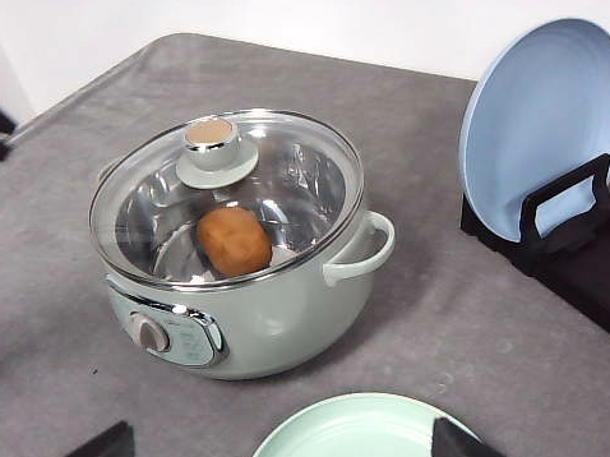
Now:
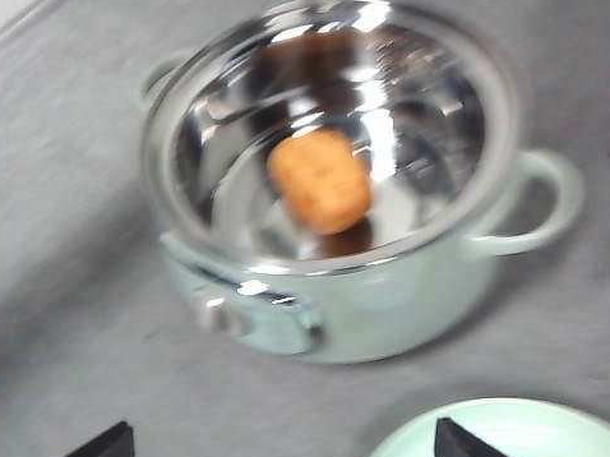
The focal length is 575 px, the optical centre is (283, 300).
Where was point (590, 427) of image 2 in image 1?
[427, 411]
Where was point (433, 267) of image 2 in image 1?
[299, 288]
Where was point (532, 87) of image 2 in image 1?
[402, 185]
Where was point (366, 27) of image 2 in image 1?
[261, 134]
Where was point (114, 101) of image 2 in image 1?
[80, 200]
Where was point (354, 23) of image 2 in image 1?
[252, 132]
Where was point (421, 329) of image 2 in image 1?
[302, 344]
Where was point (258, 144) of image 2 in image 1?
[190, 223]
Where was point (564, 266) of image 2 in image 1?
[420, 306]
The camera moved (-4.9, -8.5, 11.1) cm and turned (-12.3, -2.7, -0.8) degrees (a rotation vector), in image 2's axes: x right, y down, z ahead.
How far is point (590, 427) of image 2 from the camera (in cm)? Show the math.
Match in image 1: (427, 411)
Lens distortion: small
With the camera's turn undone = (427, 411) rotated by (12.3, 2.7, 0.8) degrees = (453, 289)
Disparity in y = 289 − 427 = -138 px
Pixels from centre = 289 − 300 = -11 px
Depth = (focal length × move down − pixels from centre × move ahead) ÷ disparity = (575 × (-8.5) − (-11) × 11.1) ÷ (-138) = (-4887.5 − (-122.1)) ÷ (-138) = -4765.4 ÷ (-138) = 34.5 cm
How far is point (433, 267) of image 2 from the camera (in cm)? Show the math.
Match in image 1: (299, 288)
Lens distortion: small
With the camera's turn undone = (299, 288) rotated by (12.3, 2.7, 0.8) degrees = (328, 162)
Disparity in x = 328 − 433 = -105 px
Pixels from centre = 328 − 283 = 45 px
Depth = (focal length × move right − pixels from centre × move ahead) ÷ disparity = (575 × (-4.9) − 45 × 11.1) ÷ (-105) = (-2817.5 − 499.5) ÷ (-105) = -3317 ÷ (-105) = 31.6 cm
